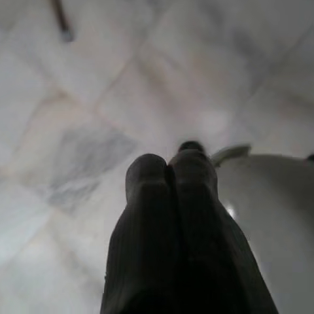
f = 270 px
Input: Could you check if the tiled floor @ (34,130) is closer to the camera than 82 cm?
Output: Yes
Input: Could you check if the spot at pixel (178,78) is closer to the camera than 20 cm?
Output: No
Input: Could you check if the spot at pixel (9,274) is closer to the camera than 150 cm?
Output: Yes
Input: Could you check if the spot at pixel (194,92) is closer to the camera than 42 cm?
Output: No
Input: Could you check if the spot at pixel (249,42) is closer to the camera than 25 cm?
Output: No
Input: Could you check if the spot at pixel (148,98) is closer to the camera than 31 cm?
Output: No
